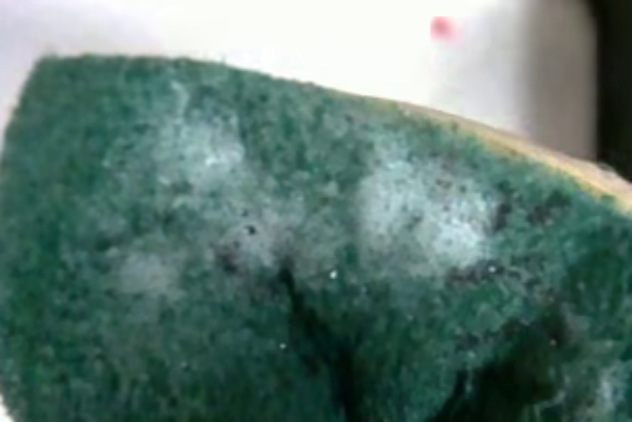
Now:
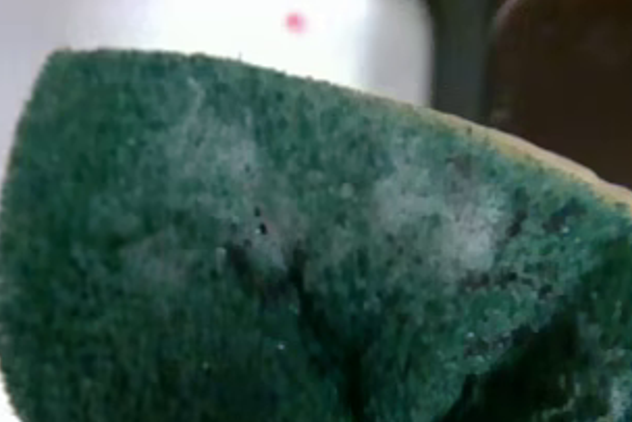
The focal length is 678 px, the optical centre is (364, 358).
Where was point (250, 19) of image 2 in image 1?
[398, 31]
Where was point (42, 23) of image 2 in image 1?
[174, 45]
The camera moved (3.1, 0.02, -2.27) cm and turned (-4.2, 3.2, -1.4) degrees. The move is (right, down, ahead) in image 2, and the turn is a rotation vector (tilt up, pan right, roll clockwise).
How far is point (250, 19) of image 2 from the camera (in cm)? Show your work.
In image 1: (398, 31)
Lens distortion: small
With the camera's turn undone = (398, 31) rotated by (4.2, -3.2, 1.4) degrees = (370, -32)
Shift in x = 370 - 250 = 120 px
Pixels from centre = 370 - 364 = 6 px
Depth = (focal length * move right - pixels from centre * move ahead) / shift = (678 * 3.1 - 6 * (-2.27)) / 120 = (2101.8 - (-13.62)) / 120 = 2115.42 / 120 = 17.6 cm
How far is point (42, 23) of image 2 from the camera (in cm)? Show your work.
In image 1: (174, 45)
Lens distortion: small
With the camera's turn undone = (174, 45) rotated by (4.2, -3.2, 1.4) degrees = (133, -29)
Shift in x = 133 - 42 = 91 px
Pixels from centre = 133 - 364 = -231 px
Depth = (focal length * move right - pixels from centre * move ahead) / shift = (678 * 3.1 - (-231) * (-2.27)) / 91 = (2101.8 - 524.37) / 91 = 1577.43 / 91 = 17.3 cm
